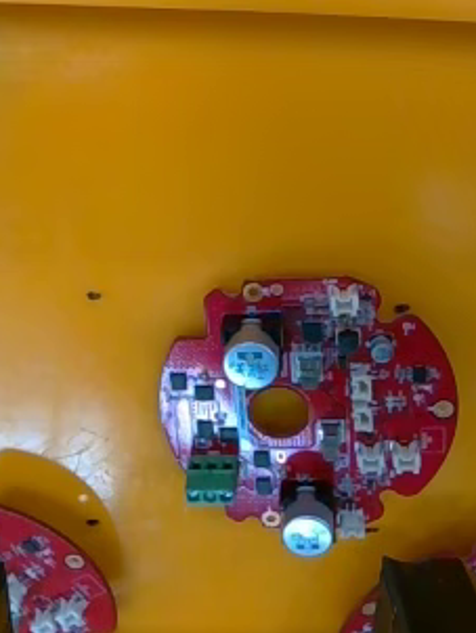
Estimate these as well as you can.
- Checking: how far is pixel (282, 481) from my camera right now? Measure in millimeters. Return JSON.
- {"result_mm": 274}
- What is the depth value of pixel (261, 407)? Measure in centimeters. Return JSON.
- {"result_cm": 26.7}
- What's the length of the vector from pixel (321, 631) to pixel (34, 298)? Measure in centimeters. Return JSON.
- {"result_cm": 16.8}
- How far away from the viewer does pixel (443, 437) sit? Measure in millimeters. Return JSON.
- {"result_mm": 264}
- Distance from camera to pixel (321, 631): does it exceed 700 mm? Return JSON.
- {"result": false}
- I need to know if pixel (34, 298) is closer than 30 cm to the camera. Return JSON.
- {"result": true}
